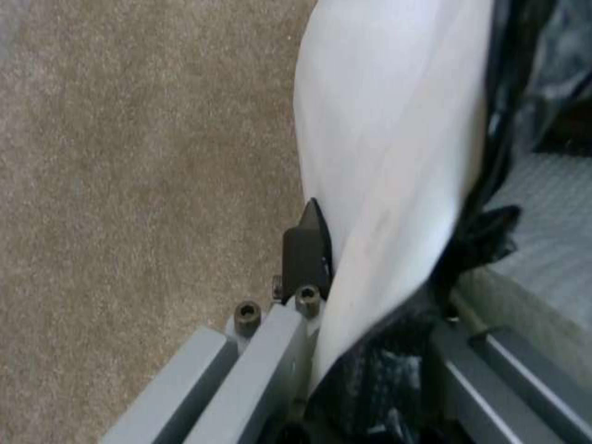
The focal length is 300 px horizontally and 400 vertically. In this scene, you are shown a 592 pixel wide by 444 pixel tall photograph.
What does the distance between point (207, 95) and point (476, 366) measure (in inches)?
11.85

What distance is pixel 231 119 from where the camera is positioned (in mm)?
318

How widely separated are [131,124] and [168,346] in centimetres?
16.4

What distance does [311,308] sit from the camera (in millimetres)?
98

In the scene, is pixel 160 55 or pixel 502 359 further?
pixel 160 55

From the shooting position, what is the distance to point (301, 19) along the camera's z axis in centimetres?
34.8

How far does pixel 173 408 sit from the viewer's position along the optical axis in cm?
6.5

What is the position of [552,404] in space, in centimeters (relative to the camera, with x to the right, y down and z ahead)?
(5.7, 3.1, 6.7)

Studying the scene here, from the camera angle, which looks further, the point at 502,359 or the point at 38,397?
the point at 38,397

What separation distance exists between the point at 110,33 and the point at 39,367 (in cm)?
23.5

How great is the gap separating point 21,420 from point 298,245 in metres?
0.290

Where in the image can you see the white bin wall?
[382,154]

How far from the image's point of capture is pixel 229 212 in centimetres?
31.1

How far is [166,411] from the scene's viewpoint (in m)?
0.064

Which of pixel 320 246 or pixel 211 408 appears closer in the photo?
pixel 211 408

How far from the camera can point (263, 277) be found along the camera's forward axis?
317 mm

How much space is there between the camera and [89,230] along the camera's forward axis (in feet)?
0.898

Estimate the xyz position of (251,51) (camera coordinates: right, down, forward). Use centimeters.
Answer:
(-4.8, -13.8, 32.9)
